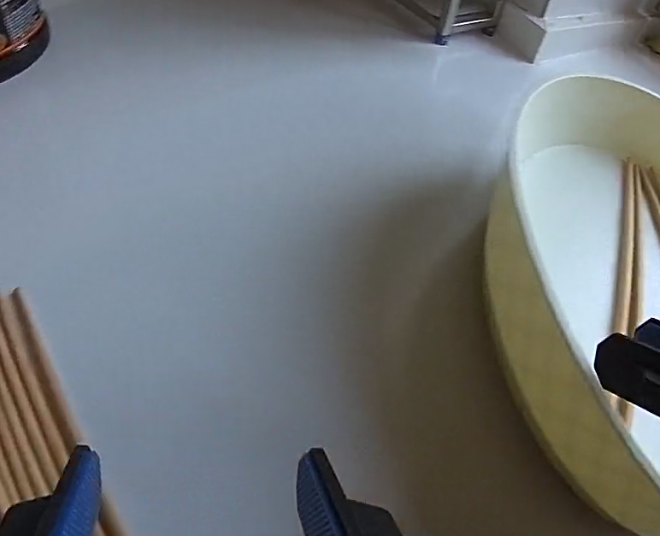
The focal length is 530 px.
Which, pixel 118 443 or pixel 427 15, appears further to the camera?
pixel 427 15

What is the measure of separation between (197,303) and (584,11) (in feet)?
1.602

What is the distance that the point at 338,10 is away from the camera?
1.431 feet

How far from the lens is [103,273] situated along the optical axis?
0.254 m

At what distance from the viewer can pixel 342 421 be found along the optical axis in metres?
0.234

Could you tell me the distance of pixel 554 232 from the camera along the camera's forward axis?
11.43 inches

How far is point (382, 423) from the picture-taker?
0.778ft

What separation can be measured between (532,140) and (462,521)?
0.222m

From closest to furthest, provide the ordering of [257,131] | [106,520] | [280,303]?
[106,520] → [280,303] → [257,131]

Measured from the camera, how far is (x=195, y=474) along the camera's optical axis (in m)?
0.208

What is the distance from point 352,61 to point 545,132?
0.159 m

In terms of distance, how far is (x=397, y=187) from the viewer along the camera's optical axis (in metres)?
0.321

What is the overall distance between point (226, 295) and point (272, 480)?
95 mm

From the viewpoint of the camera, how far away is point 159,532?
191mm

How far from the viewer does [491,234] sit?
26.5 centimetres

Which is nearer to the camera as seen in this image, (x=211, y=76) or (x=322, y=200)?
(x=322, y=200)

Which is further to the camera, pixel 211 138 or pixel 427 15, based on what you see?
pixel 427 15

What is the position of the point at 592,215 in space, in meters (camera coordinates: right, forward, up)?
(0.170, 0.306, 0.037)

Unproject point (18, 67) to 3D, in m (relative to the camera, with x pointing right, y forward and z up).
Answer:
(-0.229, 0.333, 0.165)

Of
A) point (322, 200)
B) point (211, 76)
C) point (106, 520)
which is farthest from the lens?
point (211, 76)

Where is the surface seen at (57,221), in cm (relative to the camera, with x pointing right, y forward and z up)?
(-15.2, 26.6, 2.9)

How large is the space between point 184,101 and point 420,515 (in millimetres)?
291

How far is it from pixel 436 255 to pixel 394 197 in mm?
45
